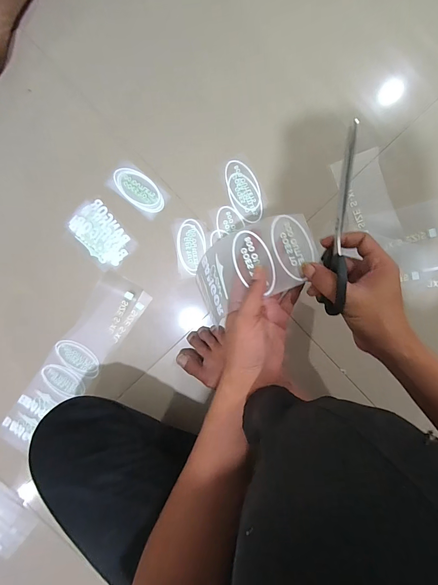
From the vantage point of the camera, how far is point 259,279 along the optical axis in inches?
14.15

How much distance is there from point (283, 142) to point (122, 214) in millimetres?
279

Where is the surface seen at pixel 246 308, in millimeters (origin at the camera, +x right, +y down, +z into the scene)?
(31, 18, 355)

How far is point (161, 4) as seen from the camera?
50.8 cm

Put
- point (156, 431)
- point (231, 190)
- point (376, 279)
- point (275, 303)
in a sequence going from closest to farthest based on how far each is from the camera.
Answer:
point (376, 279) < point (275, 303) < point (156, 431) < point (231, 190)

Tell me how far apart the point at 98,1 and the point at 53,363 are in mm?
596

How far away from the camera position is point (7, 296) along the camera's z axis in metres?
0.53

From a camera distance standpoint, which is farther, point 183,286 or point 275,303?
point 183,286

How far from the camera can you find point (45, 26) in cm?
48.6

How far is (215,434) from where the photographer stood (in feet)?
1.14

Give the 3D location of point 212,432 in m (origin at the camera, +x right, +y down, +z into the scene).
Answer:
(-0.008, 0.156, 0.351)

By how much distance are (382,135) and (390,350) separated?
0.33 metres

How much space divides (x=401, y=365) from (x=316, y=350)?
191 mm

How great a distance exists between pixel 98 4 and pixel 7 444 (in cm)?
76.0

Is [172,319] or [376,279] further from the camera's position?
[172,319]

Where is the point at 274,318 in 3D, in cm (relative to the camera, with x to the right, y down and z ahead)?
(7.0, 3.3, 40.1)

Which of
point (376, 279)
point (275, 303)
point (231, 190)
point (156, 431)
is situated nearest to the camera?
point (376, 279)

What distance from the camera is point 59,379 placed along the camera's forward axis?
1.822 feet

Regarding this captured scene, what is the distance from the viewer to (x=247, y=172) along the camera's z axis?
1.626ft

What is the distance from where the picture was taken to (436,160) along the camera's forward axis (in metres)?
0.49

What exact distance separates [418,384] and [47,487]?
476mm

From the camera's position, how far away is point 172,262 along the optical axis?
0.52 metres

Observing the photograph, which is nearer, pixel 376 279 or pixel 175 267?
pixel 376 279
